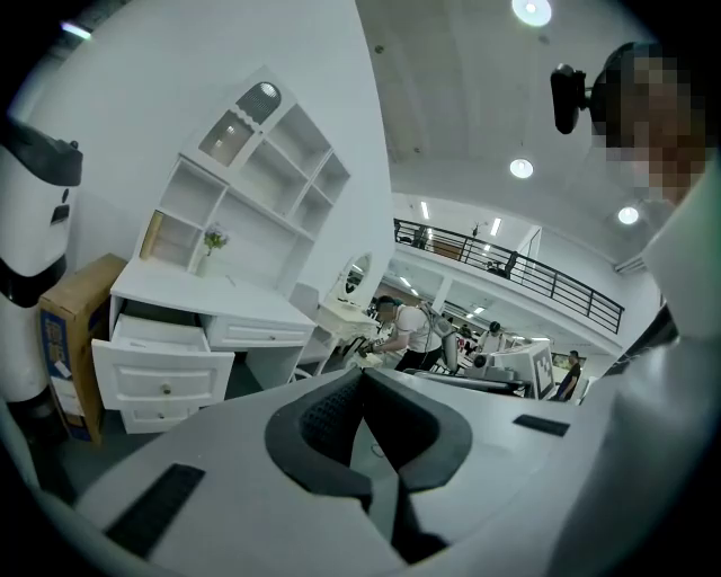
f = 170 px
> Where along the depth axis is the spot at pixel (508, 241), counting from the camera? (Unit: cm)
452.0
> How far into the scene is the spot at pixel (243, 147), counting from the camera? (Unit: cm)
62.4
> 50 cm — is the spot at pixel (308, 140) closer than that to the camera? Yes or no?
no
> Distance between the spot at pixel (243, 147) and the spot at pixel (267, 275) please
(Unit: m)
0.952
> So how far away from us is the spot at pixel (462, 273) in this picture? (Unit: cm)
405.9
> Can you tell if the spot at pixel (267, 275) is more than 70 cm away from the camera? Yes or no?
yes
